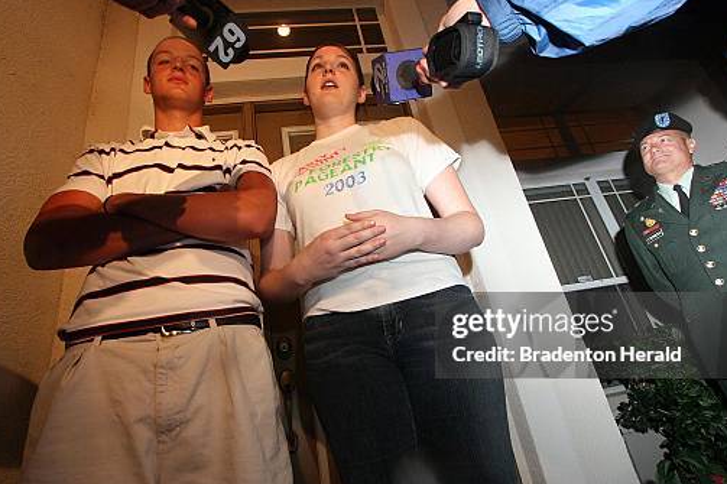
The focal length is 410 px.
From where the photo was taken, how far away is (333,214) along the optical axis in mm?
1014

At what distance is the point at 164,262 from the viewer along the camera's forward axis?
0.84 metres

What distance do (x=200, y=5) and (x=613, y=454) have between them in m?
1.62

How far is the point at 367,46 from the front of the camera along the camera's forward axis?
2.06 metres

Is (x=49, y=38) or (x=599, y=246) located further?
(x=599, y=246)

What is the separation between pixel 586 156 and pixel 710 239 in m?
1.65

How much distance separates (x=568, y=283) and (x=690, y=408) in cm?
124

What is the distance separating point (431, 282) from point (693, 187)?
4.97 feet

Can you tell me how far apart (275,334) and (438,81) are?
3.10 ft

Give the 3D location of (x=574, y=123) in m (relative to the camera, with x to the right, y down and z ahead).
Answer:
(1.86, -1.05, 3.61)

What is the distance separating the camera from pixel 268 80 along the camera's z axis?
178cm

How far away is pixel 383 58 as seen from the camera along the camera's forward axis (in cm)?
114

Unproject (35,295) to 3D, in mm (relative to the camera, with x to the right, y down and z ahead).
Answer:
(-914, 149, 1115)

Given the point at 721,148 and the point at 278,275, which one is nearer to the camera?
the point at 278,275

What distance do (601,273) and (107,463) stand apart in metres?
2.79

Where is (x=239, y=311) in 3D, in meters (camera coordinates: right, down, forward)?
(-0.26, 0.15, 0.85)

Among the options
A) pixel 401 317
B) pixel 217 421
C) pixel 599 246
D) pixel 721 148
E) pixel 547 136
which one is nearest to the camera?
pixel 217 421

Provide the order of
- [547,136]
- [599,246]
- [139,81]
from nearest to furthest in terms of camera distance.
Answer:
[139,81] < [599,246] < [547,136]

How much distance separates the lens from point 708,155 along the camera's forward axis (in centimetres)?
235

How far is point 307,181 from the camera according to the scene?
1.10m

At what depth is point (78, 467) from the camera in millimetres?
664

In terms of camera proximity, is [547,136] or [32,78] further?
[547,136]

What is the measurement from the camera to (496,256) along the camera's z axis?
1.42m
